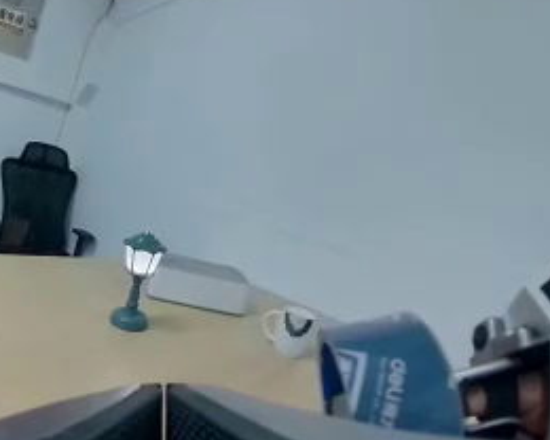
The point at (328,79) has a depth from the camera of 1.16 metres.
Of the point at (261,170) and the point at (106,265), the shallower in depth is the point at (106,265).
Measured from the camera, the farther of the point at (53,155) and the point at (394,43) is the point at (53,155).
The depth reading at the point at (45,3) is 1.51 metres.
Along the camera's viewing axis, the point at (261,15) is 1.30 metres out.
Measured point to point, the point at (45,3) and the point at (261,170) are 1.90 metres apart.
